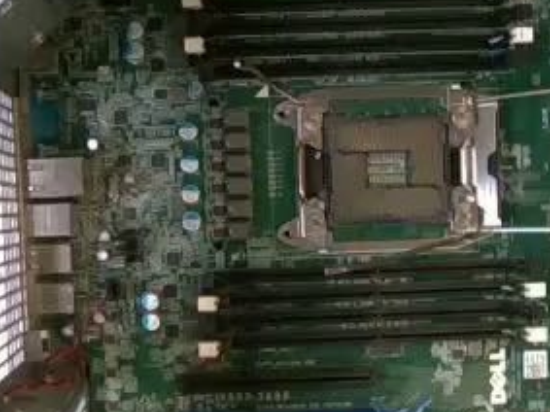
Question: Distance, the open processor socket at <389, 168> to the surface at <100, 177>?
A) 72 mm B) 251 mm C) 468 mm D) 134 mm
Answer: D) 134 mm

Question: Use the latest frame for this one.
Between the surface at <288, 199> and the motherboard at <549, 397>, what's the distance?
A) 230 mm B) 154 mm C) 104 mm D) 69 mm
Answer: B) 154 mm

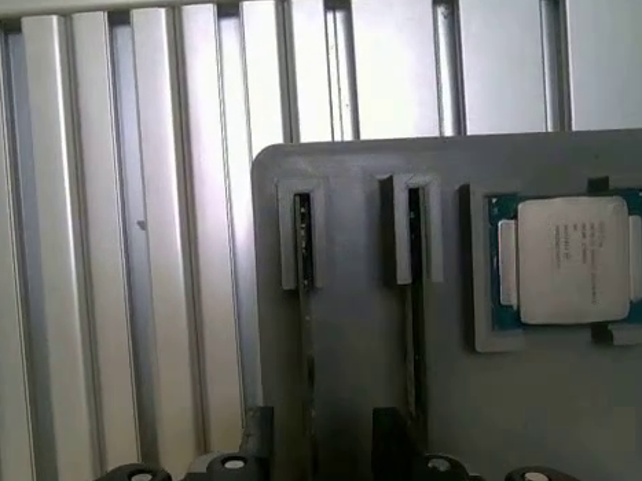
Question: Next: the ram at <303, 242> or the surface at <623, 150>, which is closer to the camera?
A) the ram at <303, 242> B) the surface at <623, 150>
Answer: A) the ram at <303, 242>

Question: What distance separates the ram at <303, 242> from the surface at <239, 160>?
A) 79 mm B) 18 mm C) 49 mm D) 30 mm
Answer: C) 49 mm

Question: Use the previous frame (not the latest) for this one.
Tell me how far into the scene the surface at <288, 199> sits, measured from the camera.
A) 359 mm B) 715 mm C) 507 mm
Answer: A) 359 mm

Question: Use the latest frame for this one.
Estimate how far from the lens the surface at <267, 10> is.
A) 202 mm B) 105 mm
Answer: A) 202 mm

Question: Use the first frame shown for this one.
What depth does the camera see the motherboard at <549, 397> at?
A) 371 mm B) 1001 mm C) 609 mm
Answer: A) 371 mm

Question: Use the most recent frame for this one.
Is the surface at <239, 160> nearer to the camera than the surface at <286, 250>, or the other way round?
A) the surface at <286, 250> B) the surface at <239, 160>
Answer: A) the surface at <286, 250>

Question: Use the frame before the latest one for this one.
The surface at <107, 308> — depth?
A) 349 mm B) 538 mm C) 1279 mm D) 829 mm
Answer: A) 349 mm

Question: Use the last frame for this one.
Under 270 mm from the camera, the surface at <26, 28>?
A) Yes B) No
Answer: A) Yes

